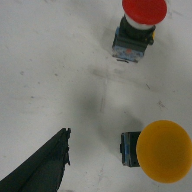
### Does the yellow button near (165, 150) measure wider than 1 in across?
Yes.

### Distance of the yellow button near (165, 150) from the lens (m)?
0.11 m.

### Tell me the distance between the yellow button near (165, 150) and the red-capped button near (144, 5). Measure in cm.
11 cm.

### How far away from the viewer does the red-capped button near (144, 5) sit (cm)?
14 cm.

